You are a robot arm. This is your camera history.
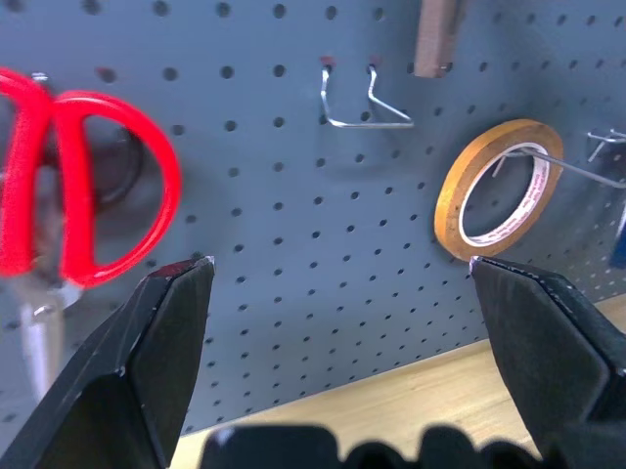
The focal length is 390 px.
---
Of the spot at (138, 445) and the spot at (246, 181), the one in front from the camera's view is the spot at (138, 445).
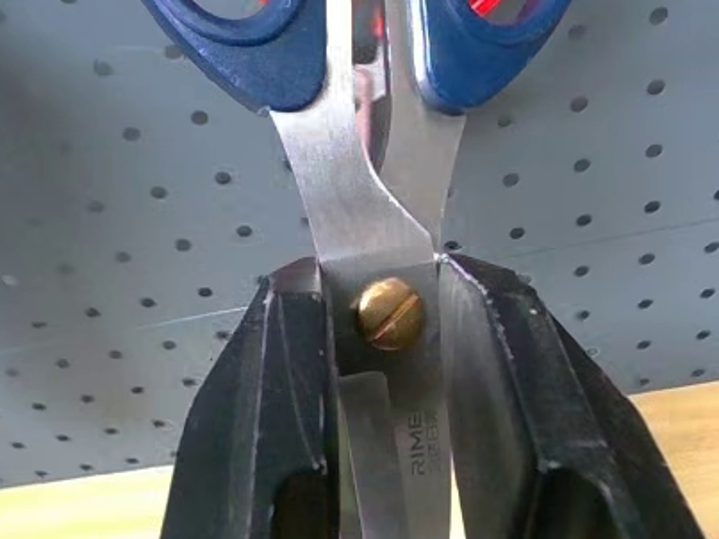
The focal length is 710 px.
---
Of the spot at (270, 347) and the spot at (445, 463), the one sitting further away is the spot at (445, 463).
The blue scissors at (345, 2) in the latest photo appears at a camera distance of 4 inches.
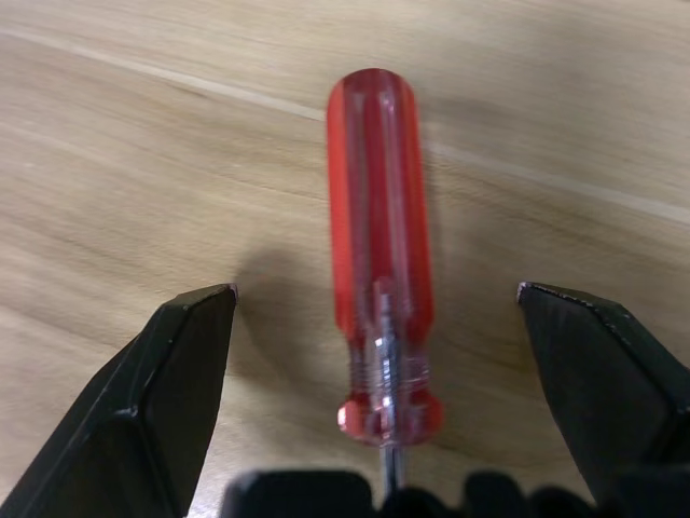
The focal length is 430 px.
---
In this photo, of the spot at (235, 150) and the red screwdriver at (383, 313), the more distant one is the spot at (235, 150).
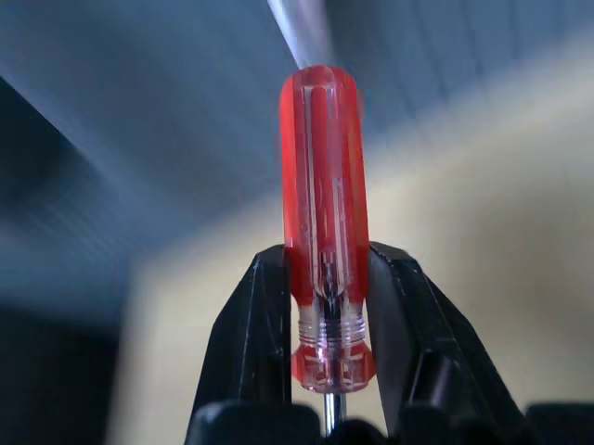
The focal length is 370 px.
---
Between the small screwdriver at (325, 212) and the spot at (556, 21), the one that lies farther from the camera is the spot at (556, 21).
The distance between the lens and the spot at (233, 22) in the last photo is 8 inches.
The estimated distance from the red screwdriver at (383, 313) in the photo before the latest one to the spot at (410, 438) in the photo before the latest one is 1 inch.
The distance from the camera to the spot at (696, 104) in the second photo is 9 inches.
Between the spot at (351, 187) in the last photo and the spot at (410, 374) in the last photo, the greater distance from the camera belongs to the spot at (351, 187) in the last photo.
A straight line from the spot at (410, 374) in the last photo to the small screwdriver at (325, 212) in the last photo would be 2 inches long.
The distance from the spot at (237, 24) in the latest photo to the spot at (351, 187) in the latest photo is 6 inches.
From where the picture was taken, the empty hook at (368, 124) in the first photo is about 8 inches away.
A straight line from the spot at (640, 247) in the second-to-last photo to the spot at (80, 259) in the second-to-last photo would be 6 inches long.
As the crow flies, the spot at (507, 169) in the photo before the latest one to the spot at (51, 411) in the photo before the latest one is 5 inches.
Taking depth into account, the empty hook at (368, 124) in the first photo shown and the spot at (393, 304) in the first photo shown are 6 inches apart.
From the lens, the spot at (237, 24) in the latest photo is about 8 inches away.
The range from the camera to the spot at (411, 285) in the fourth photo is 3 inches.
